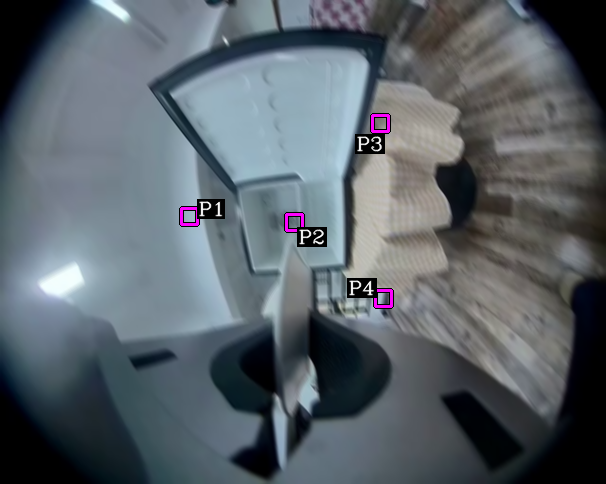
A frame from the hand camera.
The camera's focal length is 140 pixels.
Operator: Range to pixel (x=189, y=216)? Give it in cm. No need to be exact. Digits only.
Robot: 147
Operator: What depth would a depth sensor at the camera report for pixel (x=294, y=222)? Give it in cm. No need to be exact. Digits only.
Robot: 77
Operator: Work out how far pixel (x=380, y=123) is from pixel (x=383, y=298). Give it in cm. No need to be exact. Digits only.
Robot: 186
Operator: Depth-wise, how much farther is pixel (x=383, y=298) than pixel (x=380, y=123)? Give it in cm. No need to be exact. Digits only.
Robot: 133
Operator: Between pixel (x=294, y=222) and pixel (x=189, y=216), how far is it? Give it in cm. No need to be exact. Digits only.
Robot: 152
